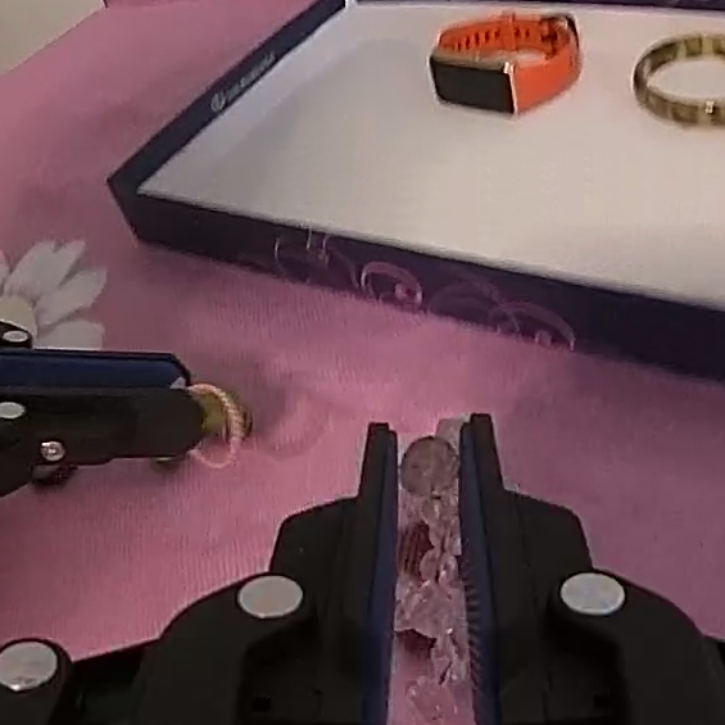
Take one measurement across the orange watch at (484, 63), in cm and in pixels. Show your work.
True size ~ 6.3 cm
Opposite edges: (430, 63), (579, 63)
Size in the image = 579 - 430 = 149 px
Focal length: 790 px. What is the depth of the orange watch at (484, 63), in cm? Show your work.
Depth = focal length * true size / size in the image = 790 * 6.3 / 149 = 33.4 cm
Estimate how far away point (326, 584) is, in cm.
8.2
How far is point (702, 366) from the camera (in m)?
0.20
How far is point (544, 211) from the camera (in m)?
0.28
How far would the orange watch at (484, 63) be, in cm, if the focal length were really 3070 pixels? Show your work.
Depth = focal length * true size / size in the image = 3070 * 6.3 / 149 = 129.8 cm
